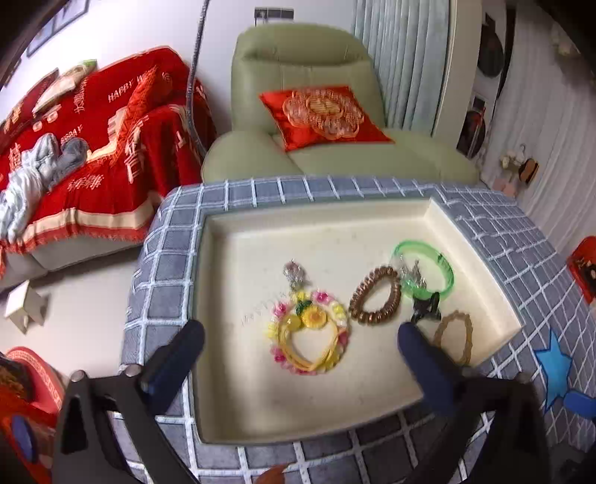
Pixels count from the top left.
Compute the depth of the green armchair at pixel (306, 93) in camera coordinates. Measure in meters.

0.745 meters

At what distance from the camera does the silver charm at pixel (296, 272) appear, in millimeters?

204 millimeters

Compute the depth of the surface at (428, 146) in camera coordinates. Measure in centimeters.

74.8 centimeters

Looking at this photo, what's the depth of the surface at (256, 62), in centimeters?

76.3 centimeters

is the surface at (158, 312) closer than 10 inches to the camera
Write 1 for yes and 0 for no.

1

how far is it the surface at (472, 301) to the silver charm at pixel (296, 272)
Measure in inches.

7.7 inches

